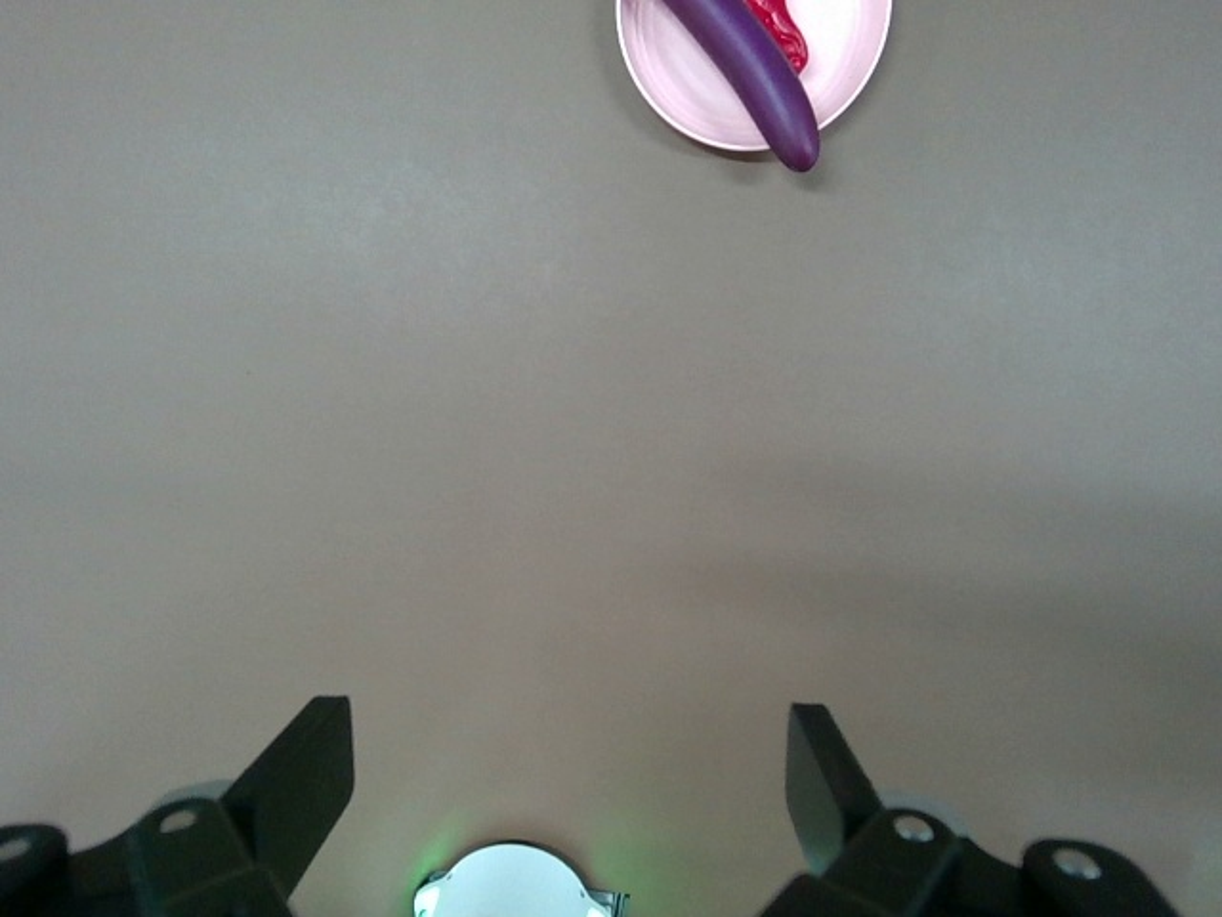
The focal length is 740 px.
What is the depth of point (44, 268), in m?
0.612
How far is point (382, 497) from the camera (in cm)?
63.9
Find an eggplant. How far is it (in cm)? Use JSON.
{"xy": [745, 65], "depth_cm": 51.2}
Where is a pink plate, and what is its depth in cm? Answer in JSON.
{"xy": [850, 58], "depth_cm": 54.1}
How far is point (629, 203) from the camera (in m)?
0.587
